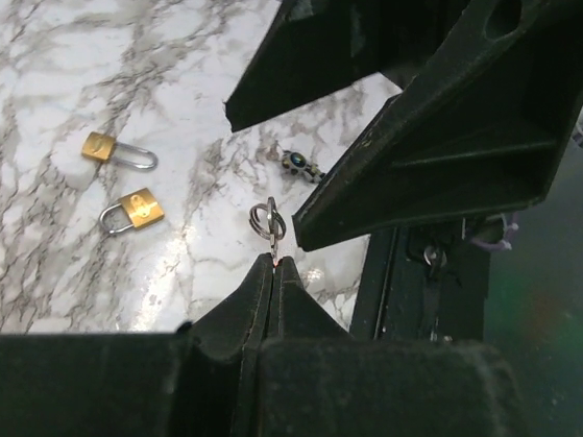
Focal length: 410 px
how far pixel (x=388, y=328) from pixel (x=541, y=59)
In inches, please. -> Roughly 14.5 inches.
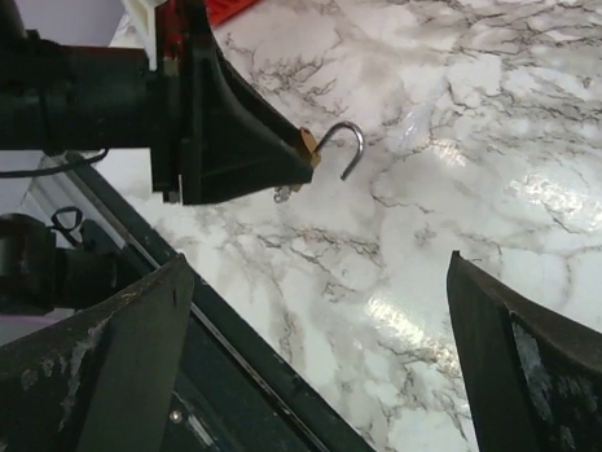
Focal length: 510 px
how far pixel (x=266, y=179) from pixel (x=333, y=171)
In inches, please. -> Roughly 4.1 inches.
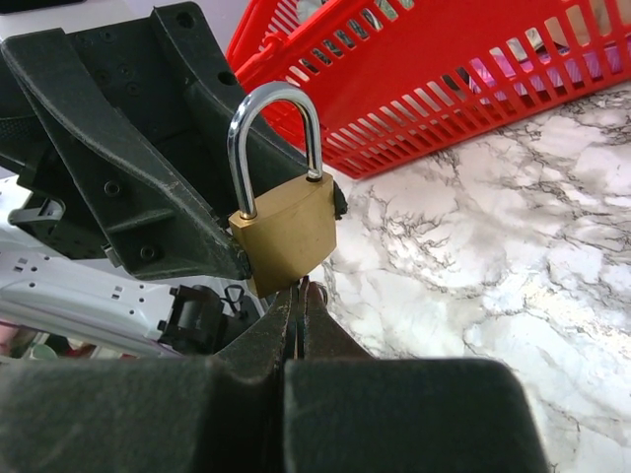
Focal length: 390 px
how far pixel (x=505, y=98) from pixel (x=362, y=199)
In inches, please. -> Roughly 9.1 inches.
